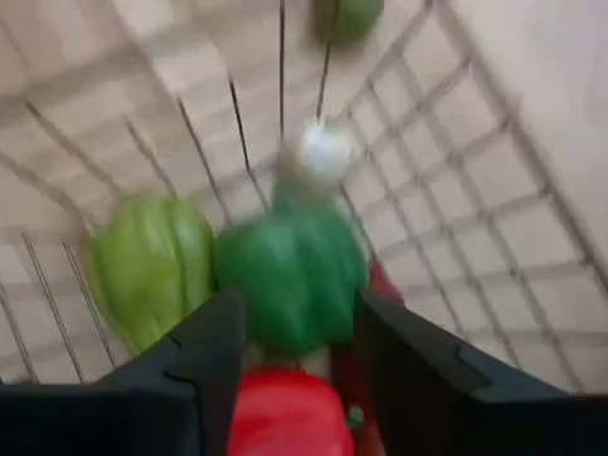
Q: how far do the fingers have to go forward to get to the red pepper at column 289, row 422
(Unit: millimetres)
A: 43
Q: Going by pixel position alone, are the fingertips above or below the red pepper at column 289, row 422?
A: above
